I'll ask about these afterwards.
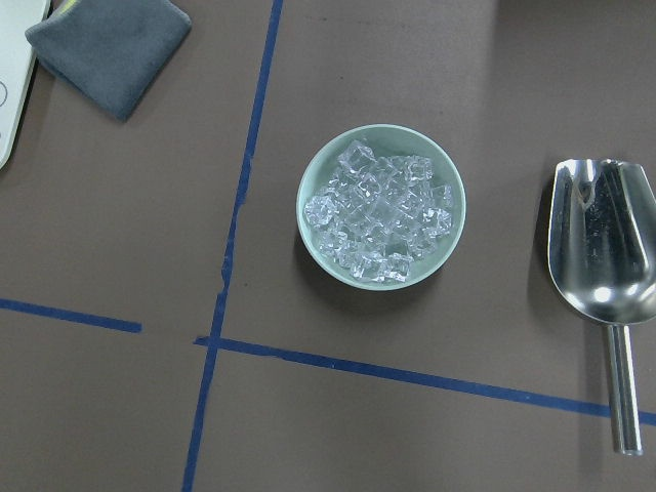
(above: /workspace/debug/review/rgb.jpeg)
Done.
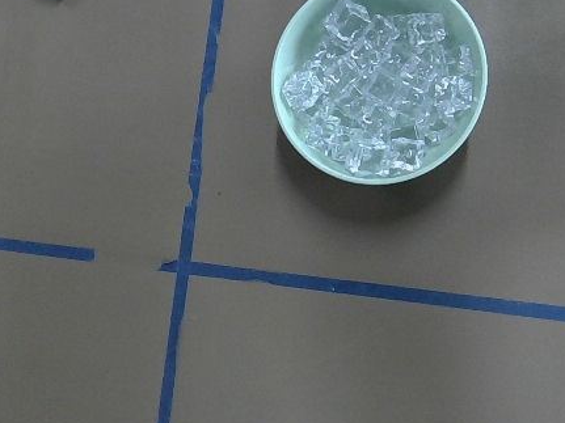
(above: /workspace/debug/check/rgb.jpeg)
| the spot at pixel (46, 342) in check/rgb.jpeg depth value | 48 centimetres |
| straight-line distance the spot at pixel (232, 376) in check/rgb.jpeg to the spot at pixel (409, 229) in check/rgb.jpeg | 17 centimetres |
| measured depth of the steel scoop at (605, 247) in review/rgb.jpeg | 39 centimetres |
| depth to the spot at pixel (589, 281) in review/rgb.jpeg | 39 centimetres |
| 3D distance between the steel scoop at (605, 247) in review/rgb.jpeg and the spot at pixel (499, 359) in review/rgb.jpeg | 13 centimetres |
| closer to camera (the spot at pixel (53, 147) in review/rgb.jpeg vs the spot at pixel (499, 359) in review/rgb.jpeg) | the spot at pixel (499, 359) in review/rgb.jpeg |
